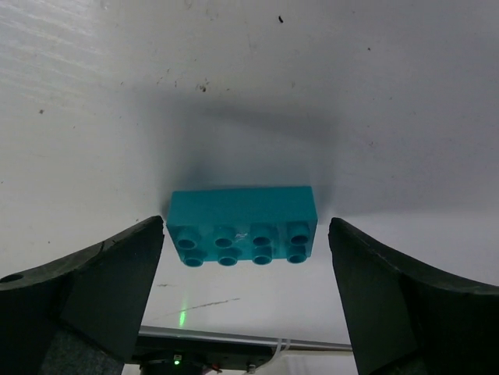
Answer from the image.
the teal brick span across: 3.4 centimetres
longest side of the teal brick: 6.3 centimetres
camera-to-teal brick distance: 13.2 centimetres
